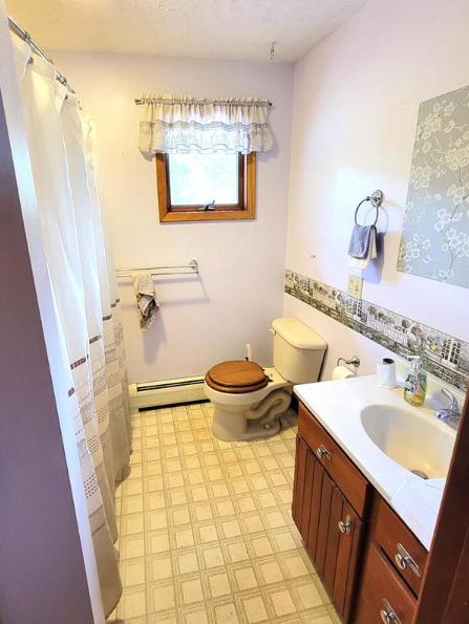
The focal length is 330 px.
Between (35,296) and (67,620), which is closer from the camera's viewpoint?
(35,296)

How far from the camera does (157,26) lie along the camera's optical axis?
1.60 meters

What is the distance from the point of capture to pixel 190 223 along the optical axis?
2269mm

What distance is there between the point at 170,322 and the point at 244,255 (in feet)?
2.46

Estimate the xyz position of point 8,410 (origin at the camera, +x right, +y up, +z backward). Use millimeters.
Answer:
(-478, -207, -656)

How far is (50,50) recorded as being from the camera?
1.78 metres

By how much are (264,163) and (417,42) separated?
1.12 m

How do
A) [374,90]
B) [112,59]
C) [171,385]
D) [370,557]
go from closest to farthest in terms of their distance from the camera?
1. [370,557]
2. [374,90]
3. [112,59]
4. [171,385]

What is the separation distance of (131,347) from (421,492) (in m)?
1.96

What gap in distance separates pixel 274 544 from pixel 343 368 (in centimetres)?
89

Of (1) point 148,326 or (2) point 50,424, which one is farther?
(1) point 148,326

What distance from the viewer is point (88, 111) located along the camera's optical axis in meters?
1.92

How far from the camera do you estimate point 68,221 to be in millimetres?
1033

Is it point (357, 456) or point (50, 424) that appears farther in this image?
point (357, 456)

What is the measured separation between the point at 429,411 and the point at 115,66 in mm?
2409

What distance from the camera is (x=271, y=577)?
1.43m

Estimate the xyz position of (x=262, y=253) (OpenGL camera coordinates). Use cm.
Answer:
(20, 45, -247)

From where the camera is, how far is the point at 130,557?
1.48 meters

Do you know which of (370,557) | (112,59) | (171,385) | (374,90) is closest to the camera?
(370,557)

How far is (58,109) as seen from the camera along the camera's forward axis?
103 cm

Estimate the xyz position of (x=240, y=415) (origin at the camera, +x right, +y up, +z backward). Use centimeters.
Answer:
(3, -69, -220)

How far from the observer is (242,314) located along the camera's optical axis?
256 cm

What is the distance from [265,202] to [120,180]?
40.2 inches
